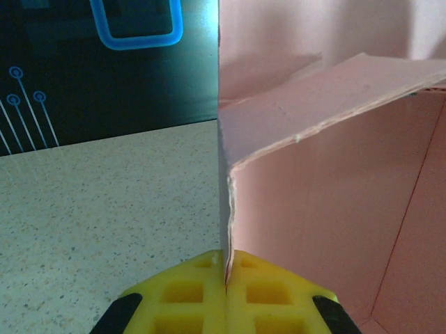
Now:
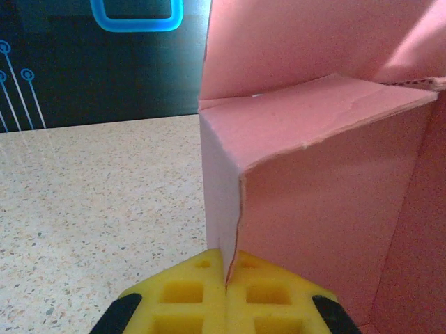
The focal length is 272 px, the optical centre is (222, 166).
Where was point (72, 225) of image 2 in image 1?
[101, 238]
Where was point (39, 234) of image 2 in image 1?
[72, 248]
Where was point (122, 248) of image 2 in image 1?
[152, 256]
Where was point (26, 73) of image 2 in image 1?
[38, 95]
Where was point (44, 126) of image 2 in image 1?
[57, 145]
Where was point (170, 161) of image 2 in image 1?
[183, 170]
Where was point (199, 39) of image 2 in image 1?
[200, 50]
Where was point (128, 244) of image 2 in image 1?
[156, 252]
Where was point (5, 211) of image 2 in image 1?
[37, 229]
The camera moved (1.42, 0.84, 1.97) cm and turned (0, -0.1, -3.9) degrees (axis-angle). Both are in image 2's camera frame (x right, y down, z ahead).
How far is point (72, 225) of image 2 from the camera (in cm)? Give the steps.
Match in image 1: (101, 238)
Lens distortion: small
With the camera's turn undone = (101, 238) rotated by (0, 0.1, 3.9) degrees = (97, 230)
Disparity in x = 97 - 72 = 25 px
Pixels from centre = 97 - 222 = -125 px
Depth = (focal length × move right - pixels from centre × move ahead) / disparity = (272 × 1.42 - (-125) × 1.97) / 25 = (386.24 - (-246.25)) / 25 = 632.49 / 25 = 25.3 cm
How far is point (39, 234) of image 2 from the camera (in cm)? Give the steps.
Match in image 1: (72, 248)
Lens distortion: small
With the camera's turn undone = (72, 248) rotated by (0, 0.1, 3.9) degrees = (67, 238)
Disparity in x = 67 - 39 = 28 px
Pixels from centre = 67 - 222 = -155 px
Depth = (focal length × move right - pixels from centre × move ahead) / disparity = (272 × 1.42 - (-155) × 1.97) / 28 = (386.24 - (-305.35)) / 28 = 691.59 / 28 = 24.7 cm
